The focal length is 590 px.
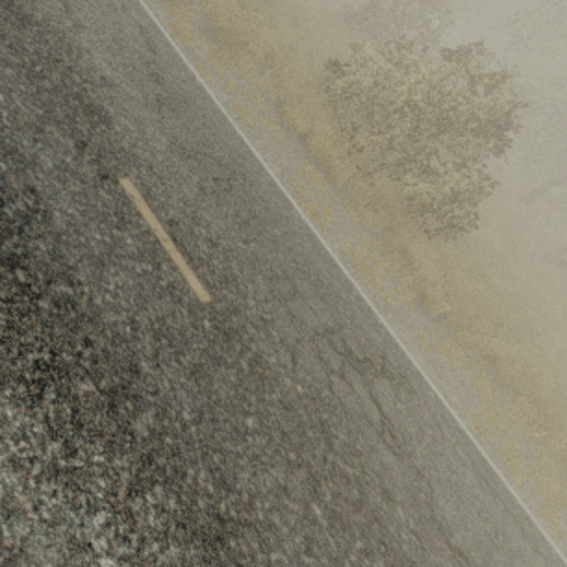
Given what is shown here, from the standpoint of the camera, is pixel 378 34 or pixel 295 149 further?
pixel 378 34

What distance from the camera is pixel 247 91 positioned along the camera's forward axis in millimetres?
11753

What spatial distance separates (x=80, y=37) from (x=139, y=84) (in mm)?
1020

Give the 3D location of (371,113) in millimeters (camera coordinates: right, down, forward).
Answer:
(2020, -4069, 14260)

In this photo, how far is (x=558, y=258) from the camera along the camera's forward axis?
64.8 feet

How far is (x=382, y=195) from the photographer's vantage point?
1346cm

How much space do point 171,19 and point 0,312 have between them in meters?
8.60

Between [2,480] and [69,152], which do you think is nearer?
[2,480]

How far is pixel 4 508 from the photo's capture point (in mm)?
3870

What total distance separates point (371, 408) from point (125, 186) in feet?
13.3

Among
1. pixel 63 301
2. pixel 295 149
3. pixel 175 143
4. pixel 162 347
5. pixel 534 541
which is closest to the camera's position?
pixel 63 301

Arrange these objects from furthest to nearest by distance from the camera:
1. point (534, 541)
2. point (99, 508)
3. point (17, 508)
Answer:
point (534, 541)
point (99, 508)
point (17, 508)

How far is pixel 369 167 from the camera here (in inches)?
547

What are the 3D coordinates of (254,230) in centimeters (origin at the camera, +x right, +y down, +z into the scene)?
(-44, -75, 820)

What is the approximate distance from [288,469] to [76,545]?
92.4 inches

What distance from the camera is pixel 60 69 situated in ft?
23.3

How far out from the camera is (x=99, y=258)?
5.72 meters

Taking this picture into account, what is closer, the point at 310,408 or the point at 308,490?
the point at 308,490

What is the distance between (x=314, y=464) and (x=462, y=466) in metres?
3.13

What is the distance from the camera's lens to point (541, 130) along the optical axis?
2274 cm

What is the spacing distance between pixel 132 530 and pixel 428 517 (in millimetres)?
3940

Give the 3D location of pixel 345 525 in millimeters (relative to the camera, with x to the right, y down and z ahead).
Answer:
(569, 2352, 6030)

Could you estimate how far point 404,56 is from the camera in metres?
14.1
